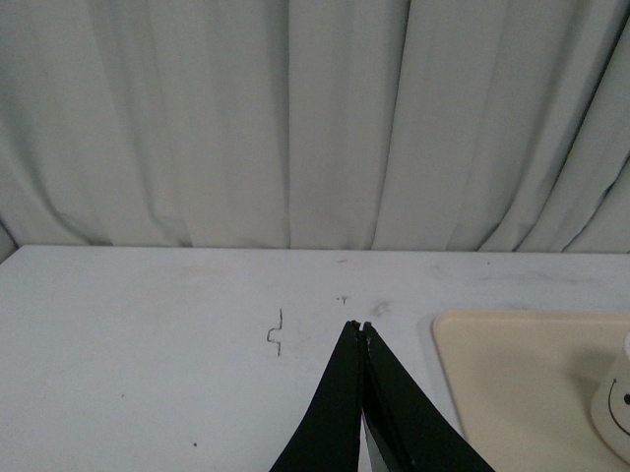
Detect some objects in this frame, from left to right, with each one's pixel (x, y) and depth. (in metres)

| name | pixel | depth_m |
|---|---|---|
| gray curtain | [469, 125] | 0.439 |
| beige tray | [523, 384] | 0.379 |

